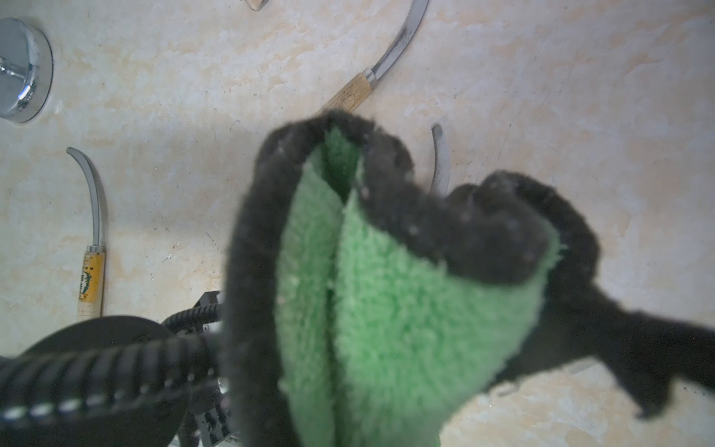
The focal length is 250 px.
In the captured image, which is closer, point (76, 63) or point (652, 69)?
point (652, 69)

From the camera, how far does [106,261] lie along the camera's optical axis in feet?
1.217

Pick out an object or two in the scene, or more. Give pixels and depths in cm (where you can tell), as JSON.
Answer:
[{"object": "rag", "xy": [387, 290]}, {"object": "labelled sickle", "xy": [92, 276], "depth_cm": 35.4}]

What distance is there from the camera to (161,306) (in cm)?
34.7

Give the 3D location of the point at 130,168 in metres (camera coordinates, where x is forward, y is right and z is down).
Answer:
(0.357, -0.318, -0.092)

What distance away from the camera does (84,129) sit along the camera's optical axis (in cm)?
38.0

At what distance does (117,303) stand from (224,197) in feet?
0.764

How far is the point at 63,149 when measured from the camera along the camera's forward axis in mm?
391

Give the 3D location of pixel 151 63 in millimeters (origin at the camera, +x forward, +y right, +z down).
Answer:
(346, -279, -225)

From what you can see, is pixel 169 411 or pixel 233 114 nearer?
pixel 169 411

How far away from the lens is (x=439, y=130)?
250 millimetres

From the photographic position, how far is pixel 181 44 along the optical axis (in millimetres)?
333

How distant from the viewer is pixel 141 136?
35.2cm

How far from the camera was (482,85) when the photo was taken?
0.239 metres

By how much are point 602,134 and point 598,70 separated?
0.167 feet

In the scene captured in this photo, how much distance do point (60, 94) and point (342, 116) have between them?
0.584 meters

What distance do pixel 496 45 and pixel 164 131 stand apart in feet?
1.337

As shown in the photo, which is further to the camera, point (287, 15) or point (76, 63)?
point (76, 63)
